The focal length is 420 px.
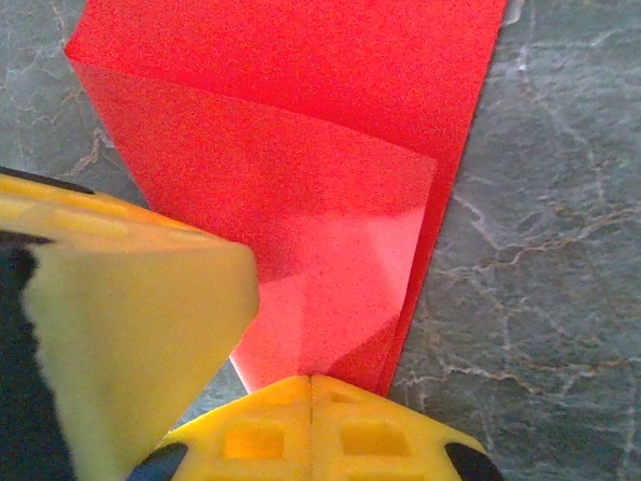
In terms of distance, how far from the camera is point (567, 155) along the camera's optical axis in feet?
0.22

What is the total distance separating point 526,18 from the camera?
0.221 ft

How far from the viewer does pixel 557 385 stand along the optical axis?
0.237 feet

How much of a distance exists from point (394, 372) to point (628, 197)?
2.00 inches

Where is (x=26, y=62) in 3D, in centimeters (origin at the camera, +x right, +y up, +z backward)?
(-8.9, 5.4, -12.5)

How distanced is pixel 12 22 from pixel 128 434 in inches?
5.30

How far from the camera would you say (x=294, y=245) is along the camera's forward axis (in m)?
0.09

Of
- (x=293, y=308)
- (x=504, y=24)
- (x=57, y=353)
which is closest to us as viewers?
(x=57, y=353)

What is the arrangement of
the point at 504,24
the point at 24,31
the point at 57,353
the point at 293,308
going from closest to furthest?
the point at 57,353
the point at 504,24
the point at 293,308
the point at 24,31

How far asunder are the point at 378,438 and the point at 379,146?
52mm

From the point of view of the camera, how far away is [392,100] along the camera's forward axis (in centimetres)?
7.7

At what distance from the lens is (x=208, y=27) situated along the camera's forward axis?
92 mm

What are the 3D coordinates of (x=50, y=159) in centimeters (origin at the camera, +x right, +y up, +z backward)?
(-8.2, 2.5, -12.5)

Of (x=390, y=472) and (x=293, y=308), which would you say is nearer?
(x=390, y=472)

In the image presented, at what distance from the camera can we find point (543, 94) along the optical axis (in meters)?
0.07

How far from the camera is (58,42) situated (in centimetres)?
11.7

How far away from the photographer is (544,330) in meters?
0.07

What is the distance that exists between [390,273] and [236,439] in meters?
0.04

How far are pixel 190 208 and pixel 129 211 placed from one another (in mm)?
22

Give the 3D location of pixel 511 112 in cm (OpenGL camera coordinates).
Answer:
(3.2, 2.1, -7.0)

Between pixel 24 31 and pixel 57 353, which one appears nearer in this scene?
pixel 57 353

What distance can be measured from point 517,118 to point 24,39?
0.14m

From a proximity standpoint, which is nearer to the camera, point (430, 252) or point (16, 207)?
point (16, 207)
